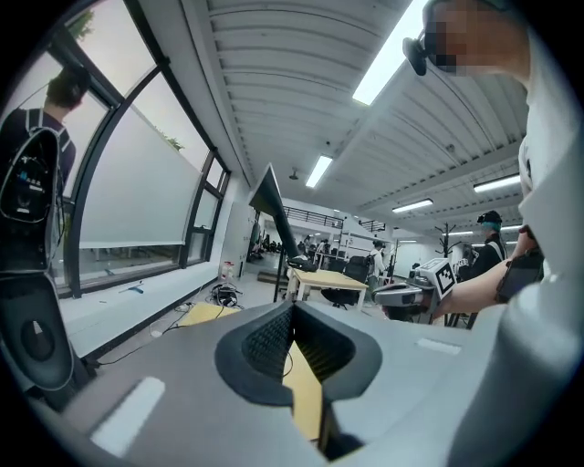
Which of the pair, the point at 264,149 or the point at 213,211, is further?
the point at 213,211

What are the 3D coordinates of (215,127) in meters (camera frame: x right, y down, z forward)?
(-1.126, -1.620, 1.619)

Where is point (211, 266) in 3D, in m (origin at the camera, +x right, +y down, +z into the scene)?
(-1.614, 0.666, 2.550)

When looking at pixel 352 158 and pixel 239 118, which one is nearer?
pixel 239 118

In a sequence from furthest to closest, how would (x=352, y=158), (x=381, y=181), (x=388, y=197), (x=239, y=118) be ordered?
(x=388, y=197) > (x=381, y=181) > (x=352, y=158) > (x=239, y=118)

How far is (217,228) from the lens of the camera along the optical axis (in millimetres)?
2887

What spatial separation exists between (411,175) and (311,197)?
9.245 ft

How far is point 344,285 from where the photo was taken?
5.545 feet

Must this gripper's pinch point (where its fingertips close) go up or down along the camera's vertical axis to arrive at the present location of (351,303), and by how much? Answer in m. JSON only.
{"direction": "down", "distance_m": 1.023}

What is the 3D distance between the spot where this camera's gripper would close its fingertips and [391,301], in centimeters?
24.2

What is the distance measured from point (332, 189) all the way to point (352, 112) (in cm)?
244.6

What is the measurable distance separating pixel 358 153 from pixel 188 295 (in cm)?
361.9

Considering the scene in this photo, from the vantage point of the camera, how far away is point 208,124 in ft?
5.08

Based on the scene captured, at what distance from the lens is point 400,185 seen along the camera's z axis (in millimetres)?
2568

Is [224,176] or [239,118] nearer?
[239,118]

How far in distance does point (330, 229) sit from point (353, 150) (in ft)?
9.89

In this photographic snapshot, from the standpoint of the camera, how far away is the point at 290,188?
421.8 centimetres

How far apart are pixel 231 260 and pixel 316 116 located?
10.119ft

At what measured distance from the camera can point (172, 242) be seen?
1665 millimetres

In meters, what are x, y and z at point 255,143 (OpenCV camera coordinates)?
(-0.666, -1.754, 2.342)

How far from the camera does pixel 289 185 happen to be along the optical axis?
4.08 m

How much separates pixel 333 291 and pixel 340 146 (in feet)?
8.09

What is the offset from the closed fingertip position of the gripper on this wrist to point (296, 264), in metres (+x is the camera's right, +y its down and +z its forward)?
(0.088, 0.472, 2.200)

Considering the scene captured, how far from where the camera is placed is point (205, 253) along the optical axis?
2805 mm

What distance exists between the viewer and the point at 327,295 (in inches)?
85.05

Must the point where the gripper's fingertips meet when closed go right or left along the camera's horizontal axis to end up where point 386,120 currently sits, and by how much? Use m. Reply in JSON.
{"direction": "right", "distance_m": 1.224}

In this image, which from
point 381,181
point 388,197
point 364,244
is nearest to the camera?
point 381,181
